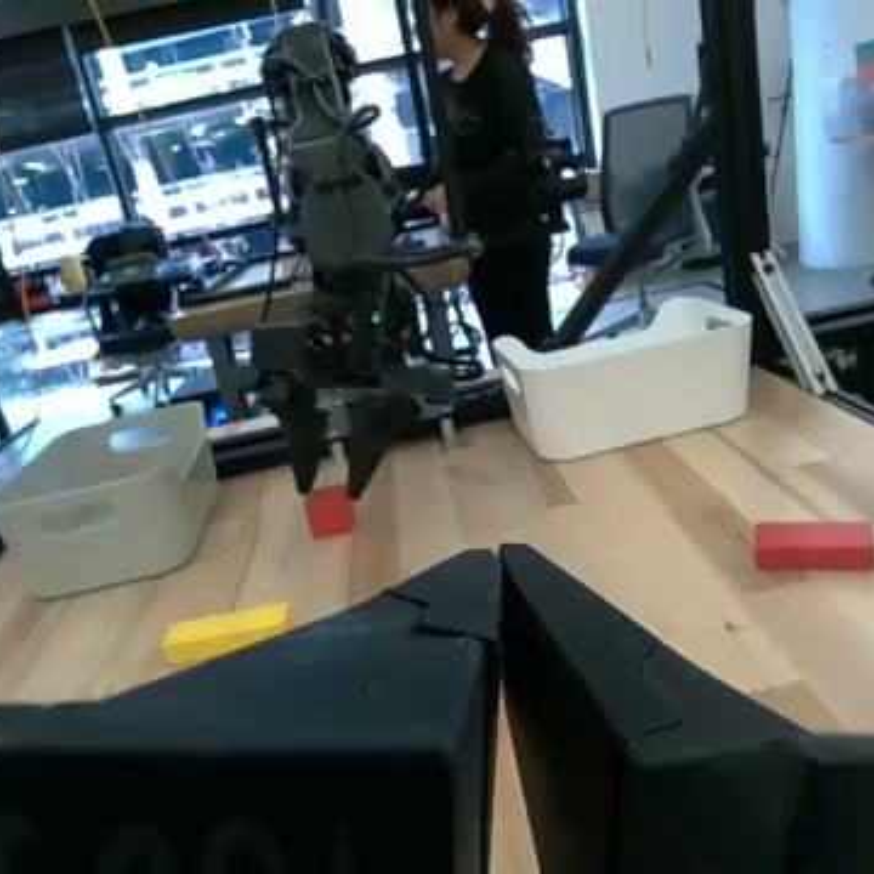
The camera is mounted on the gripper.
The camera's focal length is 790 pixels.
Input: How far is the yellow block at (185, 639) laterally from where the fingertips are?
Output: left by 5.9 in
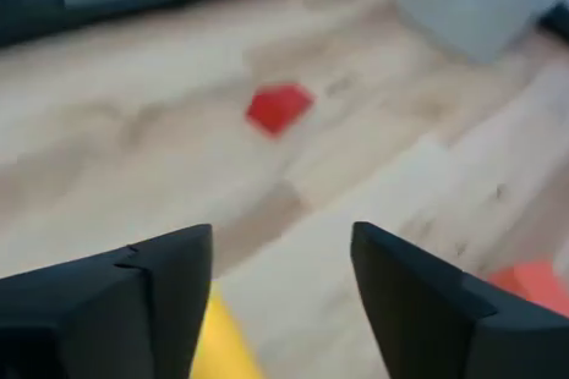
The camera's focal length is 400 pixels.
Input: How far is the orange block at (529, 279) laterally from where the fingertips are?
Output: right by 6.3 in
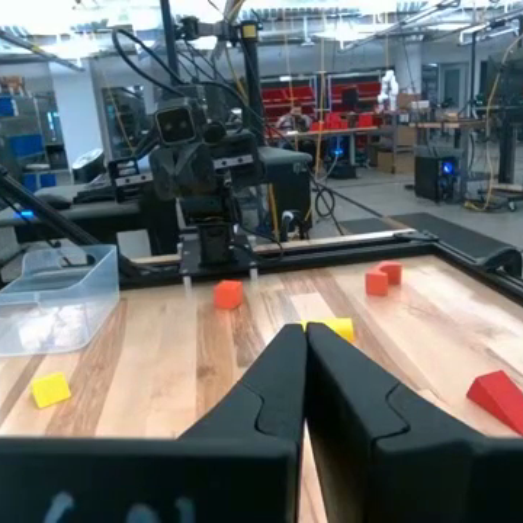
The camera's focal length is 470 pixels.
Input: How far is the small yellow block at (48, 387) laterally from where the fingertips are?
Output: left by 8.7 in
